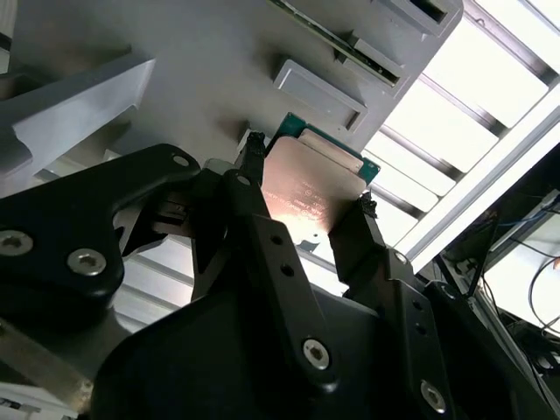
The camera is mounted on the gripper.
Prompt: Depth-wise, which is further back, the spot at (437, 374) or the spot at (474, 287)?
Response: It's the spot at (474, 287).

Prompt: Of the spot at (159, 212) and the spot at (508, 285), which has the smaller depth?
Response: the spot at (159, 212)

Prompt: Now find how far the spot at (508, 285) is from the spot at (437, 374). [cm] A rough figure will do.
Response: Roughly 147 cm in a straight line.

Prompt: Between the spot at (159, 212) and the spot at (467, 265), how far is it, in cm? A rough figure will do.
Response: 146 cm

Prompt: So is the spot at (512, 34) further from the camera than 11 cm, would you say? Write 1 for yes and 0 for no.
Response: 1

